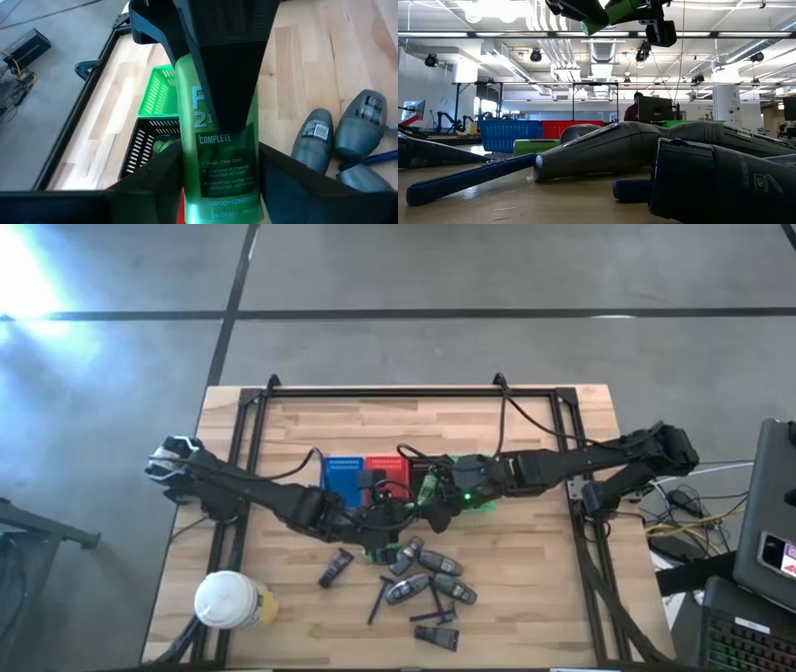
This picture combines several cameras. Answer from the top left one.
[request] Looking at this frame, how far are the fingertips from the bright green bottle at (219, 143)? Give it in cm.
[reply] 2.6 centimetres
